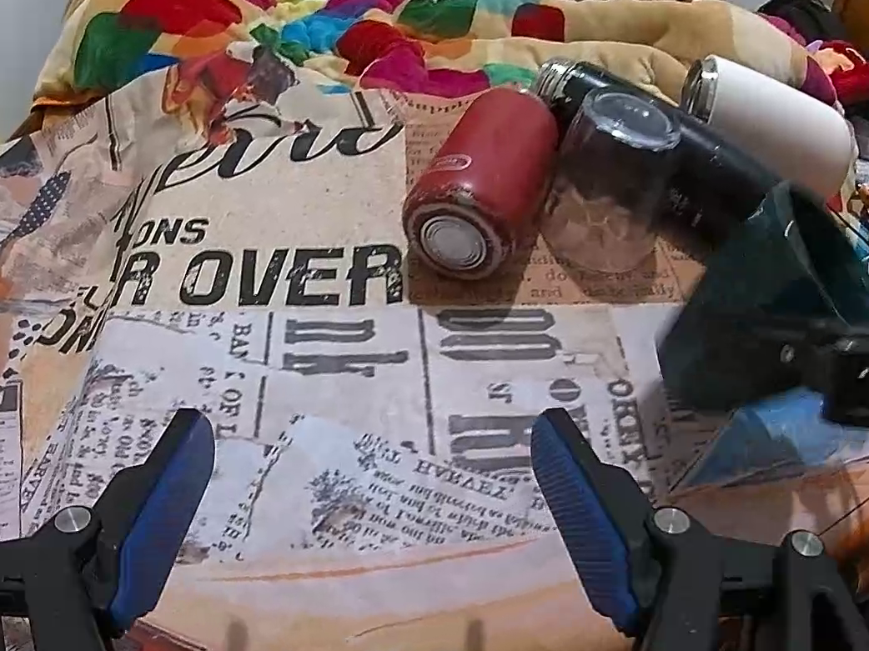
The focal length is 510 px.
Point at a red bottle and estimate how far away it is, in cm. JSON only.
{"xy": [476, 199], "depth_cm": 21.7}
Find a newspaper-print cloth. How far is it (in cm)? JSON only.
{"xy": [374, 598], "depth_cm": 16.4}
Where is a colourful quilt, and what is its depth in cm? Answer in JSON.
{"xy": [179, 0], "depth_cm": 61.1}
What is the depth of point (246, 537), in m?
0.181
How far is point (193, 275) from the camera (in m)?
0.276
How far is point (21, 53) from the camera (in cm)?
125.6
